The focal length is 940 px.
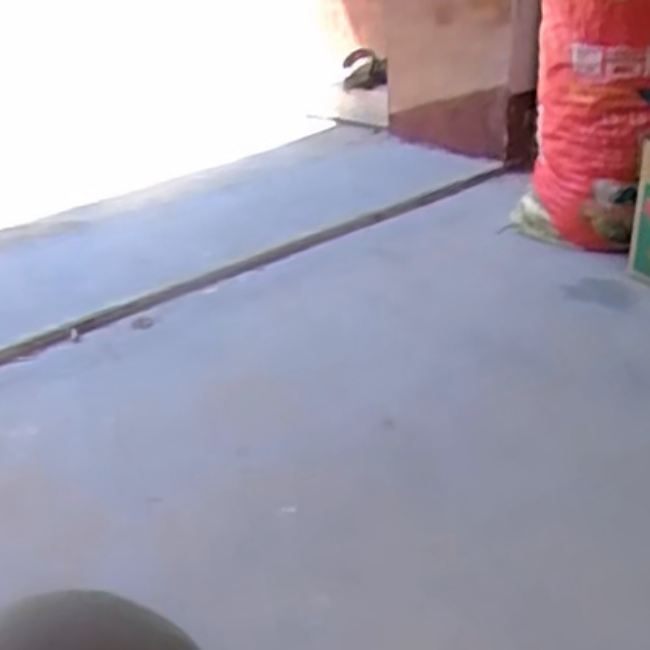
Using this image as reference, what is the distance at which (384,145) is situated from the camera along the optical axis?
2671 mm

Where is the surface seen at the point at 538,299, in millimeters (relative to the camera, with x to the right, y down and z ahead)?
(395, -47, 1726)

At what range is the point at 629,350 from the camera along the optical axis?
59.32 inches

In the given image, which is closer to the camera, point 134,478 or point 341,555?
point 341,555

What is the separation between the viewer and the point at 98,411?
1.433m

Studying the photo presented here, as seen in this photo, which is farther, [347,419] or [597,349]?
[597,349]

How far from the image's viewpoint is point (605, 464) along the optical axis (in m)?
1.204

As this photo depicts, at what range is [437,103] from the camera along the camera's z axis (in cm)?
280.0

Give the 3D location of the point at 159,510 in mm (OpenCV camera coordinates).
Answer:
(-211, 237, 1214)

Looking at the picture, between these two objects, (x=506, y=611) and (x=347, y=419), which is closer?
(x=506, y=611)

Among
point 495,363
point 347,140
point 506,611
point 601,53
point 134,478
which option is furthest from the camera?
point 347,140

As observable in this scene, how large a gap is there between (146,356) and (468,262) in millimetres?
688

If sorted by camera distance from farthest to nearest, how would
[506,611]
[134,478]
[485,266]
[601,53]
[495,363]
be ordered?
[485,266], [601,53], [495,363], [134,478], [506,611]

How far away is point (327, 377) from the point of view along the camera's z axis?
4.930 feet

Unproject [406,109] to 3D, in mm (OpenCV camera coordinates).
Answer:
(239, -628, 2762)

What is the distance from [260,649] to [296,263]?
42.72 inches

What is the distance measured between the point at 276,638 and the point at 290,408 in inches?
19.19

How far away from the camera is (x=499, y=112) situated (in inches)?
92.71

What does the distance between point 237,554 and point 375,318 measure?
669 millimetres

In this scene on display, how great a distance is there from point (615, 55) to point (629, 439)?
31.10 inches

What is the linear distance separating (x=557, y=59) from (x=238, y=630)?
4.123ft

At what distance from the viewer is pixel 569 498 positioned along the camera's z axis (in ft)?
3.730

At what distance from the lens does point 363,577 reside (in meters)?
1.060
